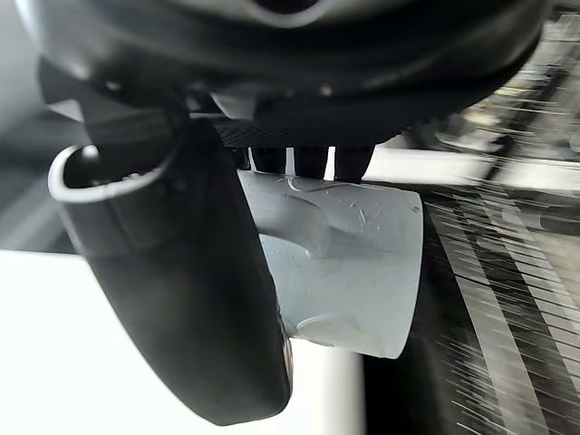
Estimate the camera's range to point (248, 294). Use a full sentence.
The depth of point (248, 294) is 6.2 centimeters.
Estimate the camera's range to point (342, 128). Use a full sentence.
The depth of point (342, 128) is 6.6 centimeters.
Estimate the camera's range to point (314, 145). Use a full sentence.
The depth of point (314, 145) is 7.7 centimeters.
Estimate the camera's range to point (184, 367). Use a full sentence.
The depth of point (184, 367) is 6.2 centimeters.
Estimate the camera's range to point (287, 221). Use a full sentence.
The depth of point (287, 221) is 10.1 centimeters.
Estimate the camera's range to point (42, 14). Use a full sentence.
The depth of point (42, 14) is 4.0 centimeters.
